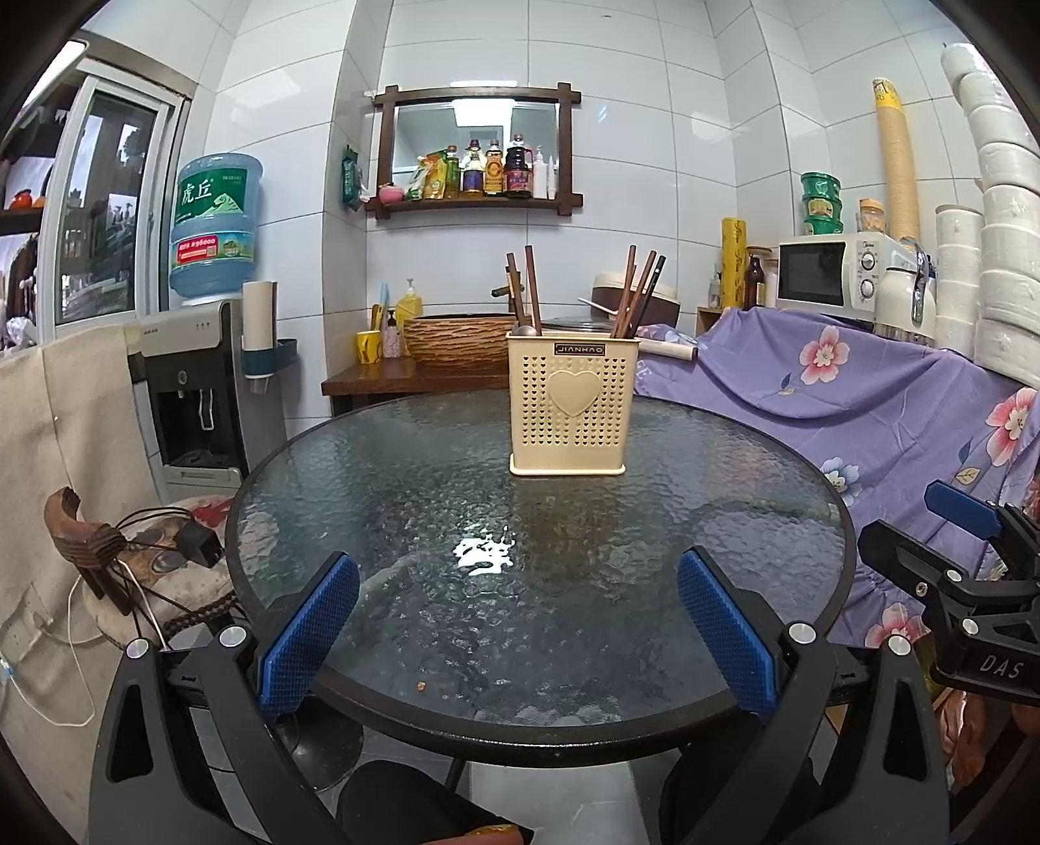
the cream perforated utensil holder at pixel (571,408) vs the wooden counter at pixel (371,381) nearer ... cream perforated utensil holder
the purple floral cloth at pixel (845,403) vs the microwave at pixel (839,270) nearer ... purple floral cloth
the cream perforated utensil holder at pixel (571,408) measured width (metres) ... 0.131
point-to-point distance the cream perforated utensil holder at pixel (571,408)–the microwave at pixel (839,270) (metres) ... 0.970
